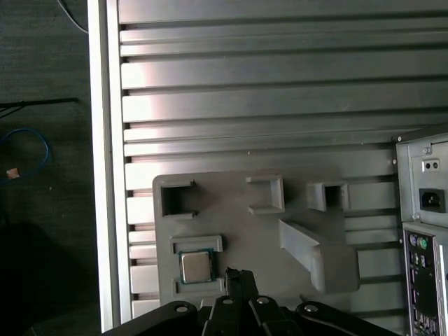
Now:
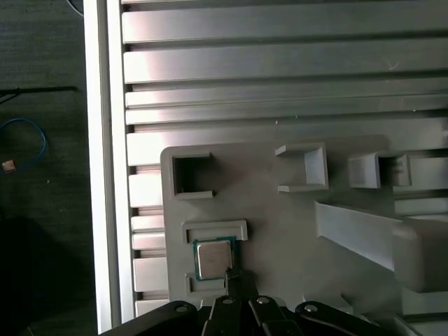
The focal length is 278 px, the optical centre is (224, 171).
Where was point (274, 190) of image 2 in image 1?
[244, 211]
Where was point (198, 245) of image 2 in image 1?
[182, 255]
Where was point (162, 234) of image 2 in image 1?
[154, 246]
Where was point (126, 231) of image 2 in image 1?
[124, 244]
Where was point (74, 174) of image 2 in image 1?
[75, 181]
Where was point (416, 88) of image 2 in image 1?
[364, 125]
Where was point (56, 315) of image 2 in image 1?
[57, 316]
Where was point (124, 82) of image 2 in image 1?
[123, 121]
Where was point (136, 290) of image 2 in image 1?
[132, 292]
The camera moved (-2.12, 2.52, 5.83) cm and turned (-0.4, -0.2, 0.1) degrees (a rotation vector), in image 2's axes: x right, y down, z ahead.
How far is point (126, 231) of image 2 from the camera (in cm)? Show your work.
Same point in image 1: (124, 244)
Lens distortion: small
With the camera's turn undone = (124, 244) rotated by (0.4, 0.2, -0.1) degrees = (125, 242)
Shift in y = 242 - 231 = 11 px
Pixels from centre = 242 - 171 = 71 px
Depth = (focal length × move down - pixels from centre × move ahead) / shift = (278 × 2.52 - 71 × 5.83) / 11 = (700.56 - 413.93) / 11 = 286.63 / 11 = 26.1 cm
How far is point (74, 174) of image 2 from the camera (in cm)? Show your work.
Same point in image 1: (75, 181)
Lens distortion: small
With the camera's turn undone = (75, 181) rotated by (0.4, 0.2, -0.1) degrees = (76, 179)
Shift in y = 179 - 174 = 5 px, too small to triangulate
Depth ≈ 111.3 cm
